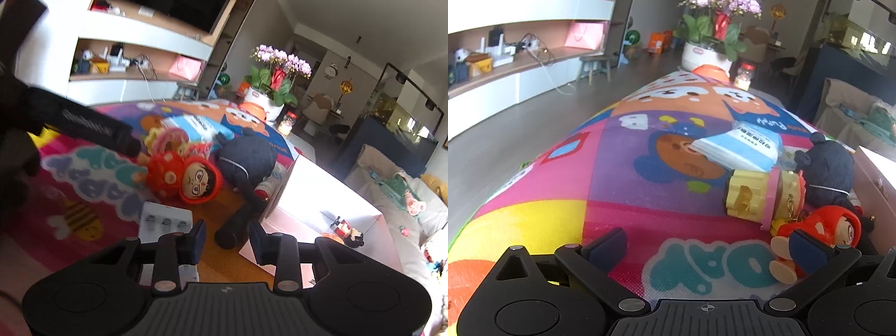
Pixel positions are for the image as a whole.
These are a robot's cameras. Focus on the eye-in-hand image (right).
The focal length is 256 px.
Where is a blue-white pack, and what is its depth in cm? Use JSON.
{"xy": [739, 148], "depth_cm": 26.6}
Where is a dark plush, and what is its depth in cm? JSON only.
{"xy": [828, 168], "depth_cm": 25.4}
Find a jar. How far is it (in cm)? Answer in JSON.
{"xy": [744, 77], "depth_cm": 123.3}
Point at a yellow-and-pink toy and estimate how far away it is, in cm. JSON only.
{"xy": [753, 196], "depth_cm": 20.1}
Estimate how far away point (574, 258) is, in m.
0.08
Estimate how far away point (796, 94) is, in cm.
228.1
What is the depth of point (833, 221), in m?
0.18
